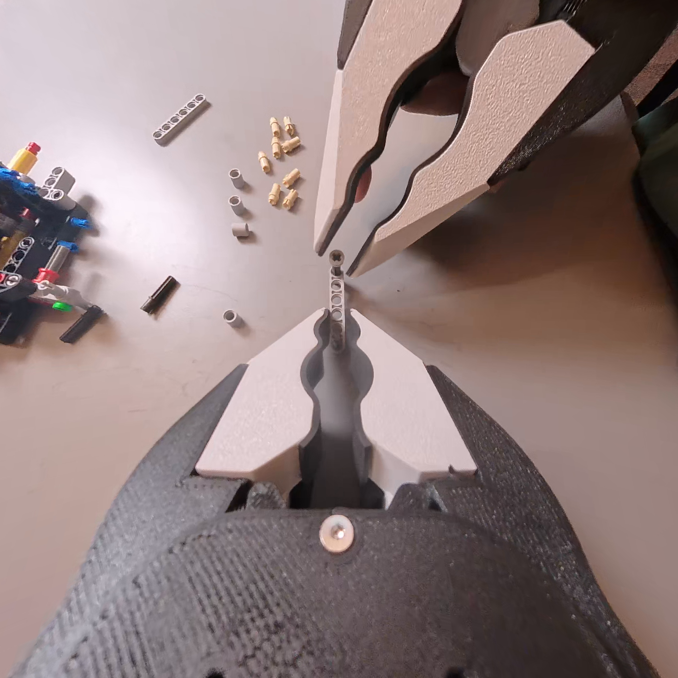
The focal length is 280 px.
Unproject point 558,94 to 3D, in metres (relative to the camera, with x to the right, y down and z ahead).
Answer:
(0.069, -0.077, 0.089)

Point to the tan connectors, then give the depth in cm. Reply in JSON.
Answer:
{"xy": [276, 147], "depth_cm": 18.2}

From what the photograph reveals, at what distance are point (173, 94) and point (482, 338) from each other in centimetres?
26.6

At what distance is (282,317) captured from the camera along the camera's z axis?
15.7 cm

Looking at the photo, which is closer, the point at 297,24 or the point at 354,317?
the point at 354,317

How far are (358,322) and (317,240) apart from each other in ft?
0.144

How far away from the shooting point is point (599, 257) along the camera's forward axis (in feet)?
0.542

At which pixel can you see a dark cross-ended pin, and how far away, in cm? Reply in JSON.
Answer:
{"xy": [337, 257], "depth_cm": 15.0}

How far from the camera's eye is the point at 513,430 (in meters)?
0.140

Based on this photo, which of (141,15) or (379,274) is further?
(141,15)

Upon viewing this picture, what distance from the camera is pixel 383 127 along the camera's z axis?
10.2cm

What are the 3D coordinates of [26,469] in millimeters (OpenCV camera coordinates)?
(-149, 62, 135)

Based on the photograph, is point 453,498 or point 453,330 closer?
point 453,498

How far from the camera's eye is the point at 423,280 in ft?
0.533

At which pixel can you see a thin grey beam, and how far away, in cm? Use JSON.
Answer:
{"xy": [335, 297], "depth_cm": 15.1}

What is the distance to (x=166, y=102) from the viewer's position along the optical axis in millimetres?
201

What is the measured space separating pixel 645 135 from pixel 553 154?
7.1cm

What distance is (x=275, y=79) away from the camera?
0.676ft

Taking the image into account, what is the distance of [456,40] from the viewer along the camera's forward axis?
0.105m

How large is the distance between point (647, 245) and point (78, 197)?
0.346 meters
